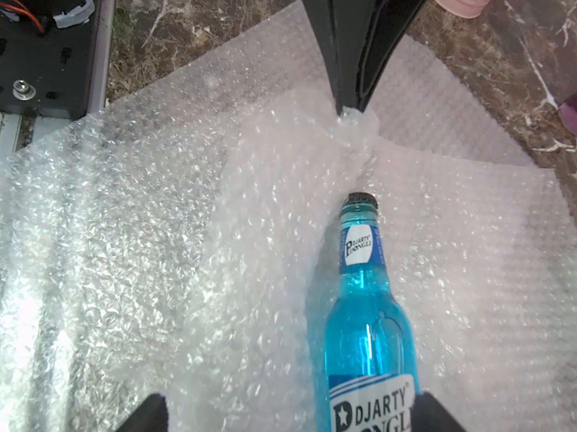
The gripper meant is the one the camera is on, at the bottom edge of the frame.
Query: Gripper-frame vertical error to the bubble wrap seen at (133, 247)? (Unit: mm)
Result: down: 25 mm
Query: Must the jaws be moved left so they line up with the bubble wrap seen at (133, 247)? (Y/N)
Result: Y
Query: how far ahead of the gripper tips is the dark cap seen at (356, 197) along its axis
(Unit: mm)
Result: approx. 154 mm
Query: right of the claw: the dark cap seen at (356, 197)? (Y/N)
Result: Y
